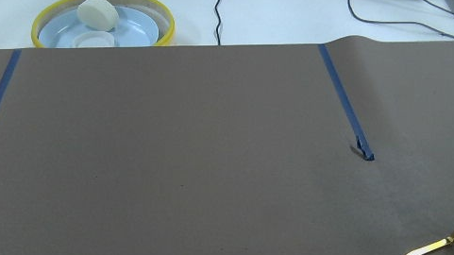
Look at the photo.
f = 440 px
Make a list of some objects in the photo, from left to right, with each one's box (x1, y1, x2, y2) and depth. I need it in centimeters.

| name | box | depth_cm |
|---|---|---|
| light blue plate | [39, 6, 159, 48] | 75.3 |
| white plastic piece | [73, 31, 115, 48] | 69.4 |

